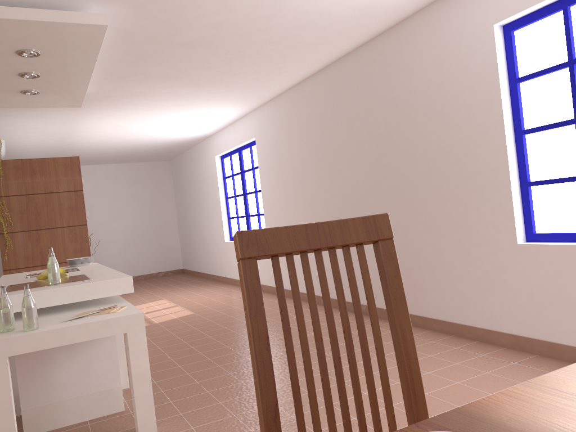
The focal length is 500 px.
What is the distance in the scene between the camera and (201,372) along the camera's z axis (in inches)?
142

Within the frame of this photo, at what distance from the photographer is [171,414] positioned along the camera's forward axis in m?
2.87

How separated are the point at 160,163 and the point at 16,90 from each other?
6715 mm

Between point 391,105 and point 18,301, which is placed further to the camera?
point 391,105

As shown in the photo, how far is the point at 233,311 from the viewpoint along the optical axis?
19.2 feet

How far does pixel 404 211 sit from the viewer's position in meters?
4.21

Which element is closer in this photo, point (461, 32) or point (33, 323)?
point (33, 323)

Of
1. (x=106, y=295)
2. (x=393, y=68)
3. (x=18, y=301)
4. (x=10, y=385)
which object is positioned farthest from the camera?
(x=393, y=68)

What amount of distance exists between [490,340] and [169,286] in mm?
6454

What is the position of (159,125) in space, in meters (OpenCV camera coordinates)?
(-1.80, -1.27, 7.00)

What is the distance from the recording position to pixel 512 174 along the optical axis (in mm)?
3254

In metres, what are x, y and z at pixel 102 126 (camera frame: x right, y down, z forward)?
(-2.49, -1.19, 6.68)

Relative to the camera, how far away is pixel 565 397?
0.80 metres

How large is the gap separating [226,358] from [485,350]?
1.91 m

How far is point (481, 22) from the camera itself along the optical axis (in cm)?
332

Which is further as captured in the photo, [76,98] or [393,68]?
[76,98]

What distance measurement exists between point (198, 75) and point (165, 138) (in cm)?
349

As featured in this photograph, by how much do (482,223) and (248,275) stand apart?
2910mm

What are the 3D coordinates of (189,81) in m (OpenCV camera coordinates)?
(-0.99, -1.35, 5.02)

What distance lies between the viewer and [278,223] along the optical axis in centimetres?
644

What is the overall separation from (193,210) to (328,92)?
17.6 feet

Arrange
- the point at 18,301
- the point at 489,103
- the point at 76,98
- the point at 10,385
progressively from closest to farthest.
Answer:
1. the point at 10,385
2. the point at 18,301
3. the point at 489,103
4. the point at 76,98

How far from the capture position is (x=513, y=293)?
10.9 feet
